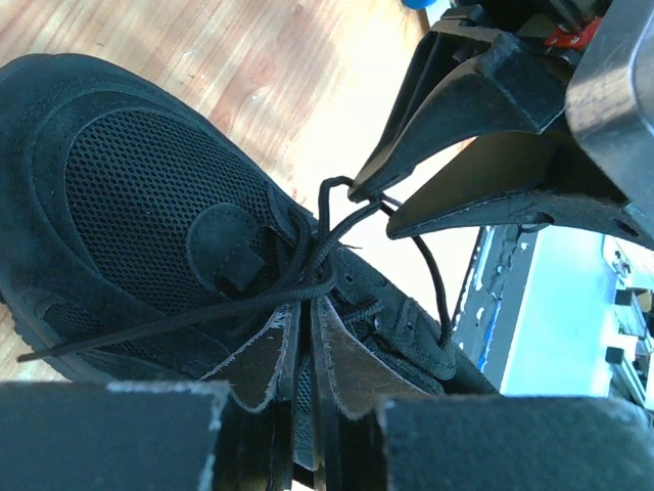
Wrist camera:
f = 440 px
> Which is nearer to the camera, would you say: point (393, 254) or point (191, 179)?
Point (191, 179) sits closer.
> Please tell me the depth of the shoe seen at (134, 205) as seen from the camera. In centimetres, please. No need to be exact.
The shoe seen at (134, 205) sits about 12 cm away.
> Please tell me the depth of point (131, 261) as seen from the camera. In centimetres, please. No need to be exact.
13 cm or so.
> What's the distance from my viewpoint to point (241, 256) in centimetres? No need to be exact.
Depth: 15 cm.
